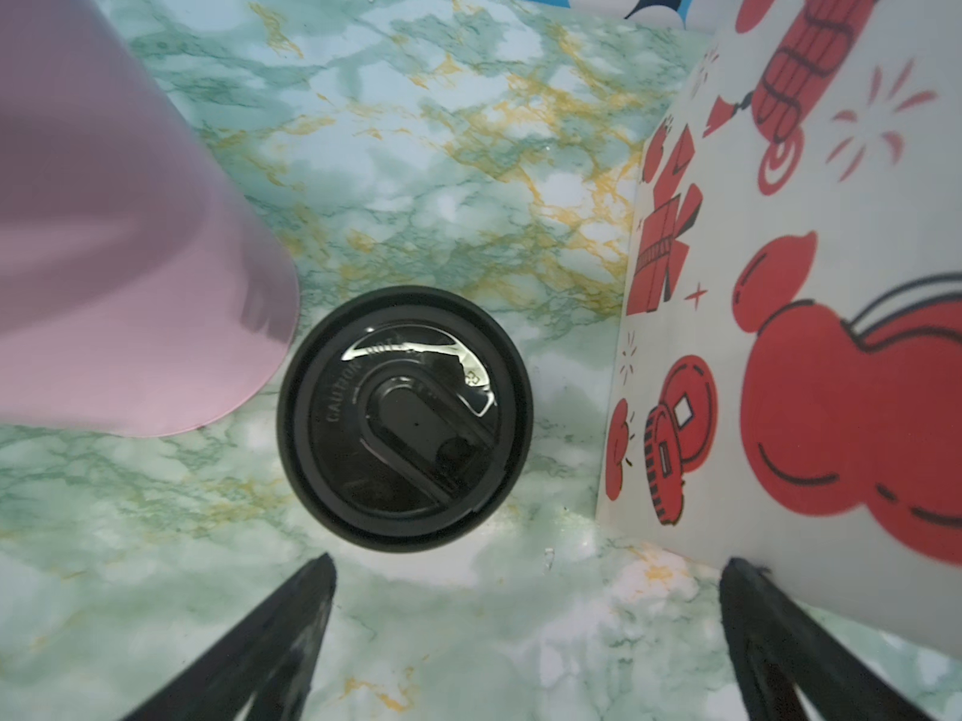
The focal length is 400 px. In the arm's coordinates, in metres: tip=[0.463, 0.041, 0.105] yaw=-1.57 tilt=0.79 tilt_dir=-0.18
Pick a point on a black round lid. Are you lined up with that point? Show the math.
Black round lid: at (407, 404)
Where the gripper would land if lowered vertically: (480, 540)
Gap right in the image: about -0.032 m
Gap up in the image: about 0.046 m
Image right, in the arm's axes = (cos(yaw), sin(yaw)) = (cos(-1.57), sin(-1.57)) = (0.001, -1.000)
Image up, in the arm's axes = (-sin(yaw), cos(yaw)) = (1.000, 0.001)
Move = gap right * image right + gap up * image up = -0.032 * (0.001, -1.000) + 0.046 * (1.000, 0.001) = (0.046, 0.032) m
New position = tip + move = (0.463, 0.041) + (0.046, 0.032) = (0.509, 0.073) m
Distance to move = sqrt(0.046^2 + 0.032^2) = 0.056 m
Lined up (within 0.02 m)? 0.056 >= 0.02, so no
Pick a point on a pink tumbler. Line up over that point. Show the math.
Pink tumbler: at (106, 279)
Where the gripper would land if lowered vertically: (480, 540)
Gap right in the image: about -0.098 m
Gap up in the image: about 0.060 m
Image right, in the arm's axes = (cos(yaw), sin(yaw)) = (cos(-1.57), sin(-1.57)) = (0.001, -1.000)
Image up, in the arm's axes = (-sin(yaw), cos(yaw)) = (1.000, 0.001)
Move = gap right * image right + gap up * image up = -0.098 * (0.001, -1.000) + 0.060 * (1.000, 0.001) = (0.060, 0.098) m
New position = tip + move = (0.463, 0.041) + (0.060, 0.098) = (0.523, 0.139) m
Distance to move = sqrt(0.060^2 + 0.098^2) = 0.115 m
Already lined up (within 0.02 m)? 0.115 >= 0.02, so no
